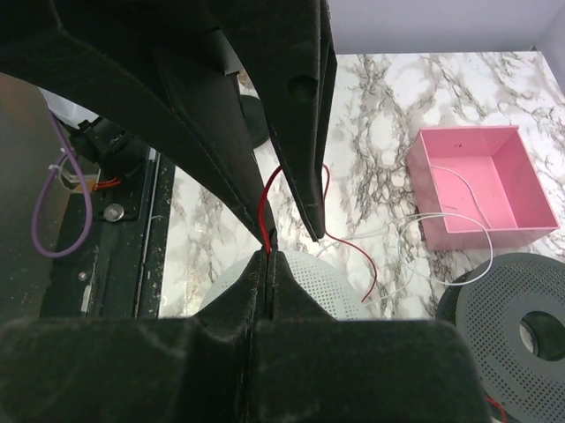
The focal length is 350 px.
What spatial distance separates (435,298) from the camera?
1.561ft

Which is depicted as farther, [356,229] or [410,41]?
[410,41]

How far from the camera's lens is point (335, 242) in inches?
20.11

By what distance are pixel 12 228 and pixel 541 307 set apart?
72.6cm

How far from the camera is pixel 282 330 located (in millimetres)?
34

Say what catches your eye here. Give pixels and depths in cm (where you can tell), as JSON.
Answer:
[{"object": "pink open box", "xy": [477, 185], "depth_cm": 54.9}, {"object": "thin white wire", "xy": [460, 218]}]

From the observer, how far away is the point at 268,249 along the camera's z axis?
0.478ft

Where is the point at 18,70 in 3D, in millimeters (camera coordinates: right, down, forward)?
(-55, -30, 70)

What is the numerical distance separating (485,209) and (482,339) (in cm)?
22.3

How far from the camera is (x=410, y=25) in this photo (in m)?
0.669

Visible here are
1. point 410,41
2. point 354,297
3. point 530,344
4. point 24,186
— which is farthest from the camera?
point 410,41

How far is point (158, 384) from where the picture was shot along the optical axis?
3.1cm

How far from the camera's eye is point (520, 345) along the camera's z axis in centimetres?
38.7

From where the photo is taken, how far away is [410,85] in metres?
0.647

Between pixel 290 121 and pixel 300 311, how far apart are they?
2.08 inches

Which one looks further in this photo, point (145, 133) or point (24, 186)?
point (24, 186)

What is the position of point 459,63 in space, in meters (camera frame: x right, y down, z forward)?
(0.343, -0.296, 0.674)

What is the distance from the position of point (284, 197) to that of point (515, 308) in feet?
1.098
